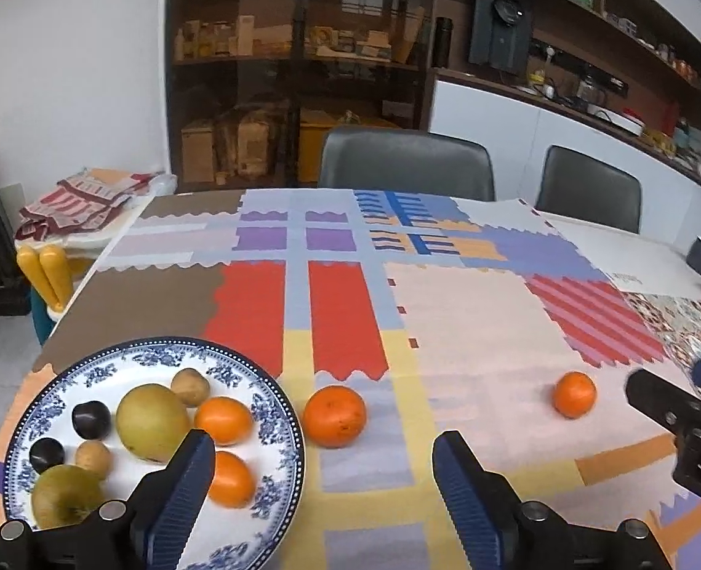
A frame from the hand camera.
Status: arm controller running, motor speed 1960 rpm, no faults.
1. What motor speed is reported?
1960 rpm
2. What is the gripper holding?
The gripper isn't holding anything; its fingers are open.
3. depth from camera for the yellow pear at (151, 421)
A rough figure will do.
18 cm
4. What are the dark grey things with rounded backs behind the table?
They are chairs.
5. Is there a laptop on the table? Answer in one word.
No
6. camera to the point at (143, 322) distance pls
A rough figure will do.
32 cm
